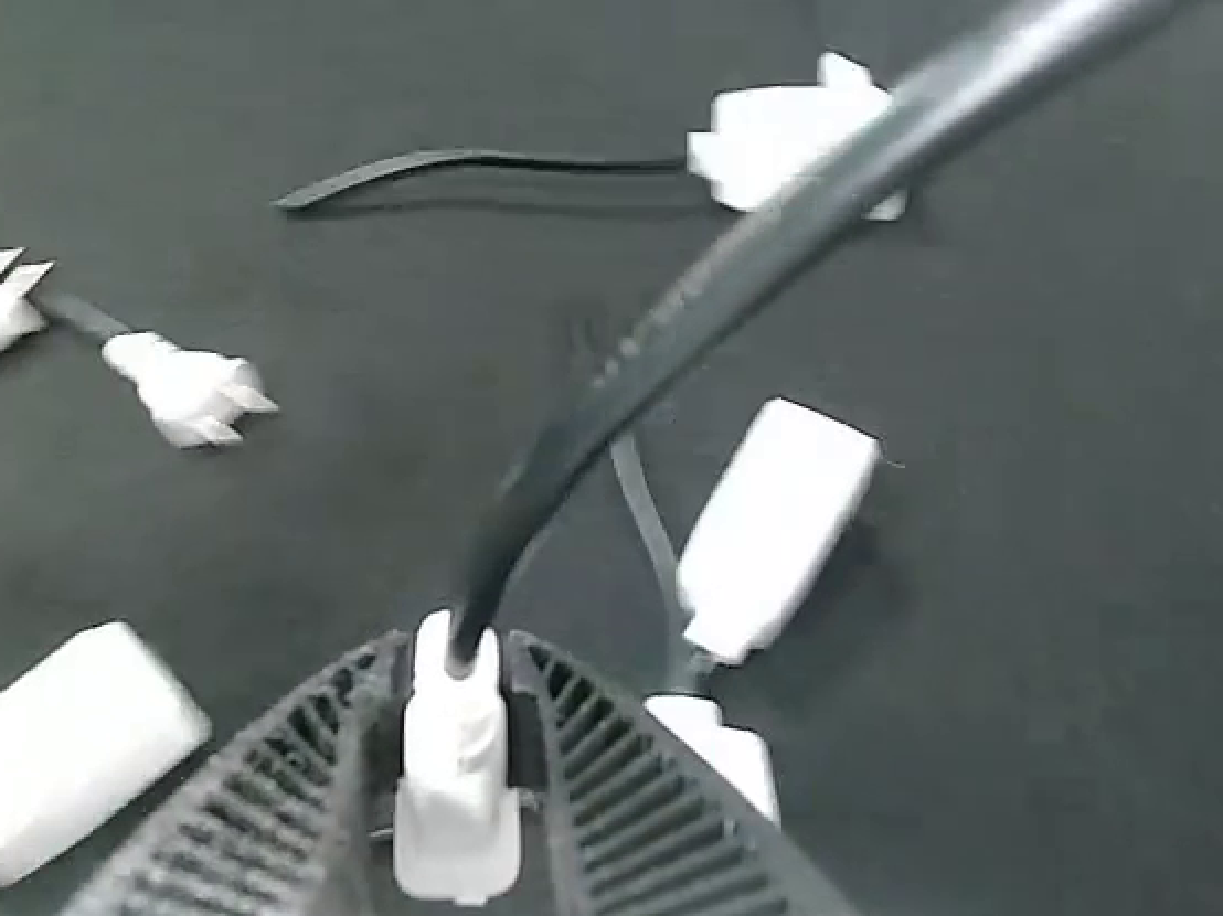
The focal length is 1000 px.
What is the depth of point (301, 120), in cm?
32.8
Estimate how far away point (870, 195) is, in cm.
6.8
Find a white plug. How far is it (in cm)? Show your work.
Position in the image: (451, 802)
Opposite edges: (402, 759), (506, 759)
Size in pixels = 506 - 402 = 104 px
Actual size ≈ 1.2 cm
Depth = focal length × actual size / size in pixels = 1000 × 1.2 / 104 = 11.5 cm
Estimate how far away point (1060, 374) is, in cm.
25.3
